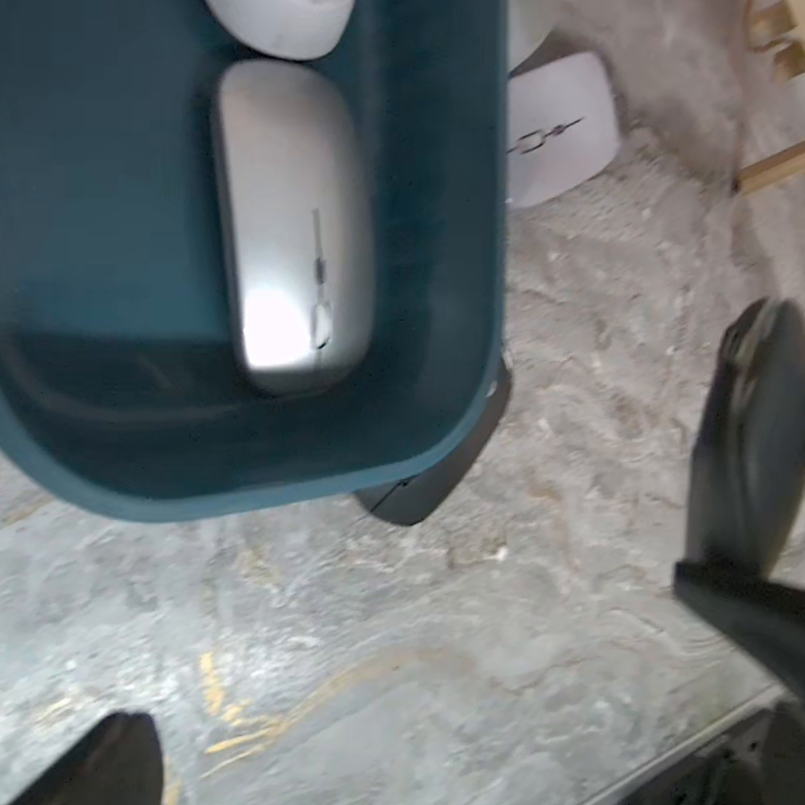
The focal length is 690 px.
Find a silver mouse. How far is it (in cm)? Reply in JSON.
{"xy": [285, 138], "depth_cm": 23.6}
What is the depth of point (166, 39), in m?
0.23
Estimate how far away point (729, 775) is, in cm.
47.1
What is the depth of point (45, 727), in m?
0.21
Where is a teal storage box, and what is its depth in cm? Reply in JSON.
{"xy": [92, 53], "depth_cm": 21.4}
